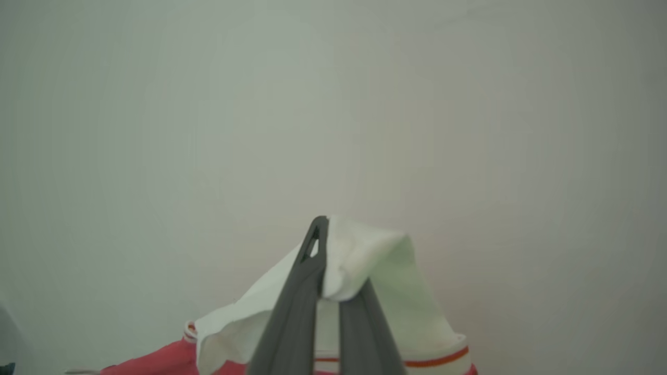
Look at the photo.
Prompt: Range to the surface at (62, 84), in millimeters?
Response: The range from the camera to the surface at (62, 84) is 433 mm.

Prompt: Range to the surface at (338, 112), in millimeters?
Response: The range from the camera to the surface at (338, 112) is 308 mm.

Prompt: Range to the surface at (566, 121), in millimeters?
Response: The range from the camera to the surface at (566, 121) is 222 mm.

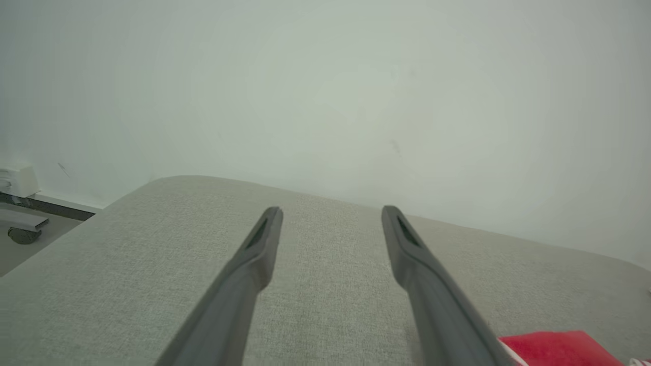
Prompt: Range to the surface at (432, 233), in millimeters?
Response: The range from the camera to the surface at (432, 233) is 408 mm.

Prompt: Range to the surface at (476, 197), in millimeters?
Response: The range from the camera to the surface at (476, 197) is 662 mm.

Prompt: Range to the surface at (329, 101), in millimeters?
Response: The range from the camera to the surface at (329, 101) is 577 mm.

